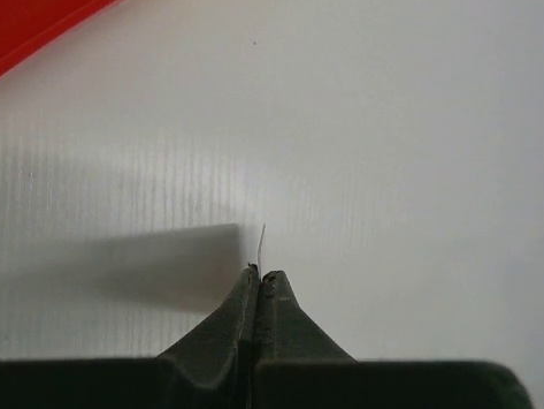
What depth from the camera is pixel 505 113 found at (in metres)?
0.396

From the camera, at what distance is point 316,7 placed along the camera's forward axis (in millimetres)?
254

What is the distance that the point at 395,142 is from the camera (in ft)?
0.975

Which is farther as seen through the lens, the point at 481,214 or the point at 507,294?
the point at 507,294

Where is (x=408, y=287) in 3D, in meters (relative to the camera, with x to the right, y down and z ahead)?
(0.096, 0.058, 0.308)

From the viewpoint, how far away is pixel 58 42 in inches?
6.79

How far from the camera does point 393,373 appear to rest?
1.28 inches

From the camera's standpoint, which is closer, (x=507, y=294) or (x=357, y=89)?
(x=357, y=89)

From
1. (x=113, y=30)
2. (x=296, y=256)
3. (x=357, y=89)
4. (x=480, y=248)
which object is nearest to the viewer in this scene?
(x=113, y=30)

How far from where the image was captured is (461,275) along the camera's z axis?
1.157 ft

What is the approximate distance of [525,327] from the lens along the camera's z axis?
42.9 centimetres

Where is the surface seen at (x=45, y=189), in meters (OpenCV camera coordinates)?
(-0.084, -0.005, 0.169)

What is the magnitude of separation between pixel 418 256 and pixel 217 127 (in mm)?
179

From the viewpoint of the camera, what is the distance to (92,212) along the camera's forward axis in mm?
180

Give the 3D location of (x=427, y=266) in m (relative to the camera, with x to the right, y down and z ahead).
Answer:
(0.113, 0.045, 0.321)

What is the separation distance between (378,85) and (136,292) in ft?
0.636

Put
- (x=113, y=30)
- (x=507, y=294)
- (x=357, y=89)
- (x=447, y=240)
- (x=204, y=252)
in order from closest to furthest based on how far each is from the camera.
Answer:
1. (x=113, y=30)
2. (x=204, y=252)
3. (x=357, y=89)
4. (x=447, y=240)
5. (x=507, y=294)

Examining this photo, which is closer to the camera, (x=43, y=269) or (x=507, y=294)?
(x=43, y=269)

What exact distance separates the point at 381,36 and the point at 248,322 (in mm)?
244

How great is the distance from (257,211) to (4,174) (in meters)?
0.111

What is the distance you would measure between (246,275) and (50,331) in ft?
0.285

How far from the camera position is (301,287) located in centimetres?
24.7

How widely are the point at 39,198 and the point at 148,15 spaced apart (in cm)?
8.8
